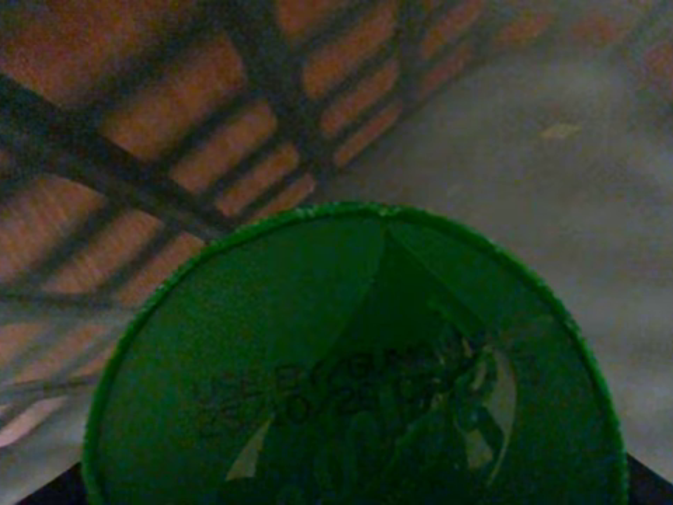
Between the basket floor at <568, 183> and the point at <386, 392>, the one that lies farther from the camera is the basket floor at <568, 183>.
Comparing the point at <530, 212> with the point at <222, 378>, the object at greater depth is the point at <530, 212>.
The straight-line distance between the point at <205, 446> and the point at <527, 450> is 4.4 cm.
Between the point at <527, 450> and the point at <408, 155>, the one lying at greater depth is the point at <408, 155>.
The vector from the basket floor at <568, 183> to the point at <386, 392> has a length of 13.1 cm.
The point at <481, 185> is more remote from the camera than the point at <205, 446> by 10.0 cm.
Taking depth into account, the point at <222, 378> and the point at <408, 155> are 11.9 cm apart.
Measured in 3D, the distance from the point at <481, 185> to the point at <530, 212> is 2.0 cm.
